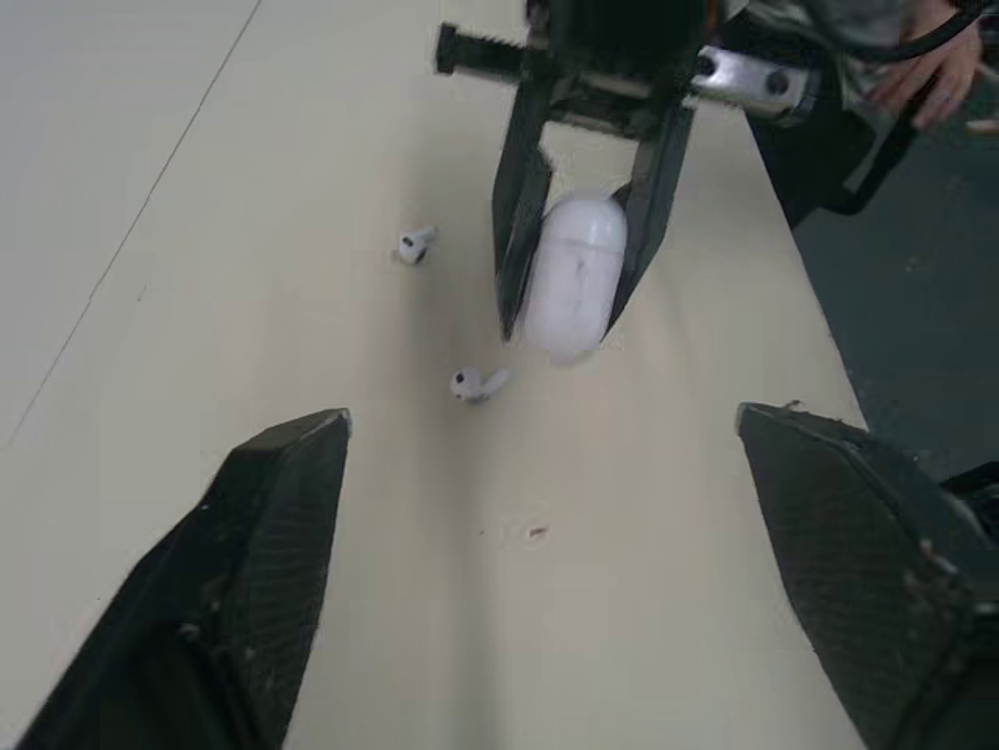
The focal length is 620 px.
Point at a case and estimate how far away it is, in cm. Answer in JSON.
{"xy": [575, 274], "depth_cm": 14.5}
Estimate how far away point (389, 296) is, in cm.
28.5
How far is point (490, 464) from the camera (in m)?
0.245
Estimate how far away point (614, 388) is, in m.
0.272
